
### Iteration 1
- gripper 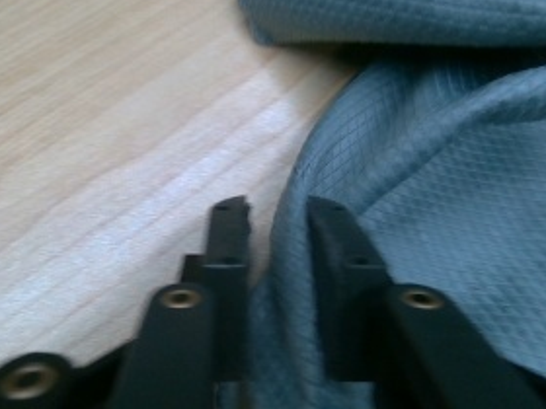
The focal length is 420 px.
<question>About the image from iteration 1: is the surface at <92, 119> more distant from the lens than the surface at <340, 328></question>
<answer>Yes</answer>

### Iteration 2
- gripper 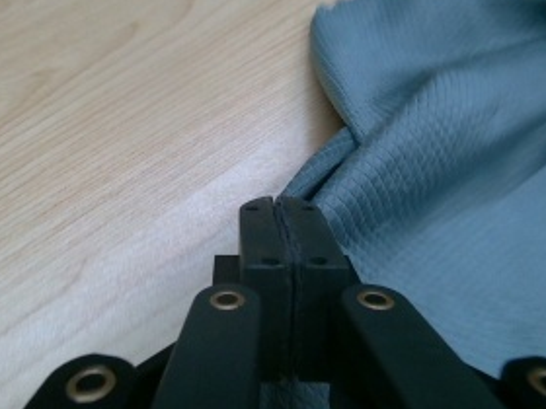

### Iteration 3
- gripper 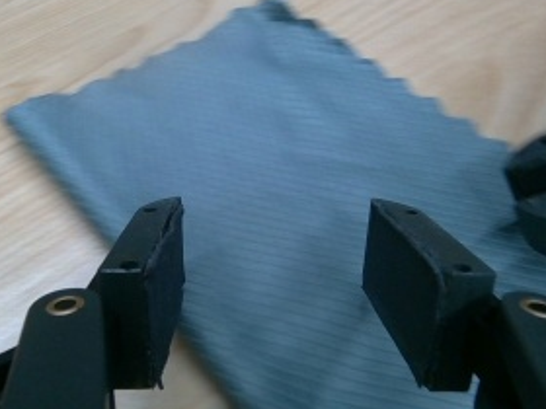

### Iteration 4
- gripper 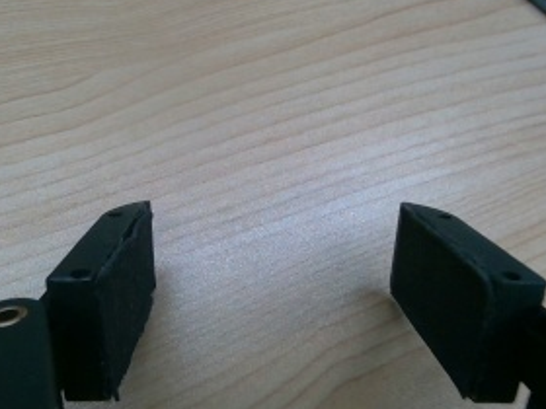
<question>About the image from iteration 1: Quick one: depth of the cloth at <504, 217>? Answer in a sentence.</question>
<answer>The cloth at <504, 217> appears at a camera distance of 10.4 cm.</answer>
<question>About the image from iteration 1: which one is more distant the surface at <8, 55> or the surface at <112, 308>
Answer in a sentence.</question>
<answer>Seen from the camera, of the surface at <8, 55> and the surface at <112, 308> the further one is the surface at <8, 55>.</answer>
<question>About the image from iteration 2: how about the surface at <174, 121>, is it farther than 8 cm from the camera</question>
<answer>Yes</answer>
